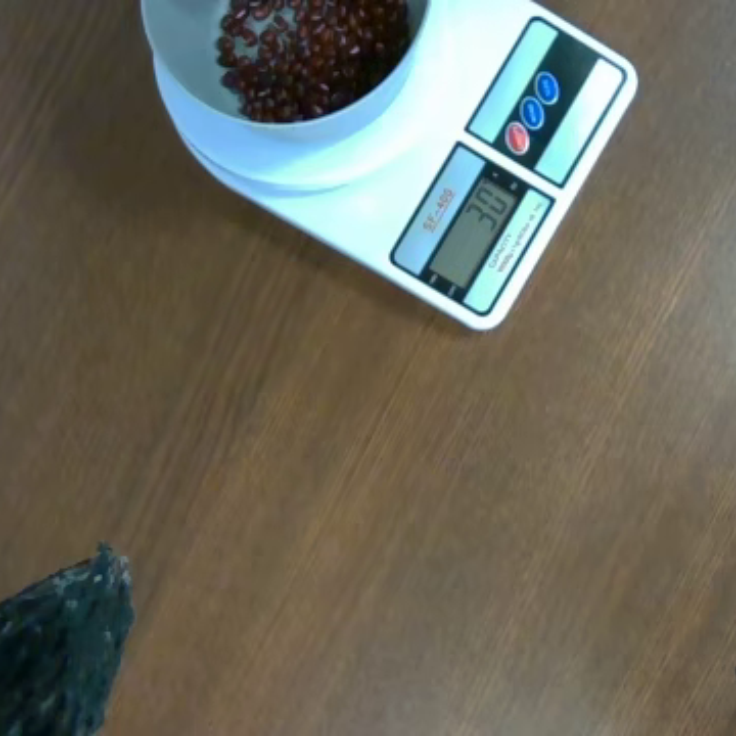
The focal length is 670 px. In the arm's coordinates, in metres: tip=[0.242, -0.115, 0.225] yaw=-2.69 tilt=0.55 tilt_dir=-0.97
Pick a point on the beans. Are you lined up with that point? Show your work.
Beans: pixel (305, 50)
Spot straight below the gripper: (487, 480)
Gap right in the image ≈ -0.082 m
Gap up in the image ≈ 0.194 m
Image right, in the arm's axes = (cos(yaw), sin(yaw)) = (cos(-2.69), sin(-2.69)) = (-0.900, -0.436)
Image up, in the arm's axes = (-sin(yaw), cos(yaw)) = (0.436, -0.900)
Move = gap right × image right + gap up × image up = -0.082 × (-0.900, -0.436) + 0.194 × (0.436, -0.900) = (0.158, -0.139) m
Target = tip + move = (0.242, -0.115) + (0.158, -0.139) = (0.400, -0.254) m
Distance to move = √(0.158² + (-0.139)²) = 0.210 m
Lined up (within 0.02 m)? 0.210 ≥ 0.02, so no
